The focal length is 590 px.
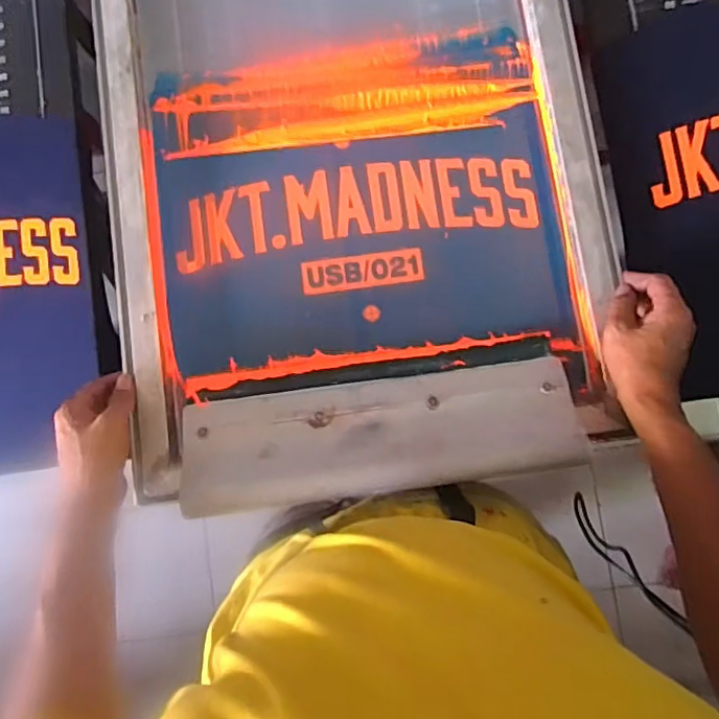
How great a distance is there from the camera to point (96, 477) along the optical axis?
47.9cm

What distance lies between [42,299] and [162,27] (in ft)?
1.045

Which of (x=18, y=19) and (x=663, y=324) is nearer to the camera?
(x=663, y=324)

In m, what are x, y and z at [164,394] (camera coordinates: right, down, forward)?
(-0.180, 0.032, 0.546)

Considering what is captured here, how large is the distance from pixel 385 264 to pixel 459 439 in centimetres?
18.1

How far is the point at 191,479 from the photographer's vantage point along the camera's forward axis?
20.02 inches

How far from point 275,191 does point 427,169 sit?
15.4 centimetres

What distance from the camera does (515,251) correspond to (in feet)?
1.909

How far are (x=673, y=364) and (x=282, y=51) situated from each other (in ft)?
1.588

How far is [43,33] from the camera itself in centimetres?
63.1

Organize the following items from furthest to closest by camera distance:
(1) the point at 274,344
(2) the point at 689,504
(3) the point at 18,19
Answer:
(3) the point at 18,19
(1) the point at 274,344
(2) the point at 689,504

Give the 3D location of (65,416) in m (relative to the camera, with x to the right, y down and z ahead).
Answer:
(-0.250, 0.048, 0.503)

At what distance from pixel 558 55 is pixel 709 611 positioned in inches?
19.47

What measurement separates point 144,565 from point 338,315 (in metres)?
0.931

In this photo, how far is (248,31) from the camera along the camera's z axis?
0.618 meters

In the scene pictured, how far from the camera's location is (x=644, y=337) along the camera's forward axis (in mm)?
492

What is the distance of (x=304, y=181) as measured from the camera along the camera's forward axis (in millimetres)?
582

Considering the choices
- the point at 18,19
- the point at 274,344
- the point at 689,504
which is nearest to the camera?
the point at 689,504

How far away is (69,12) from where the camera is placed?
2.047ft

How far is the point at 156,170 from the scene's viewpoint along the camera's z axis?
0.580 metres

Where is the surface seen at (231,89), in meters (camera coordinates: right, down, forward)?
(-0.131, -0.277, 0.592)

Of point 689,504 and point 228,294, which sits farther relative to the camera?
point 228,294

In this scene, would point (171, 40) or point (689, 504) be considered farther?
point (171, 40)
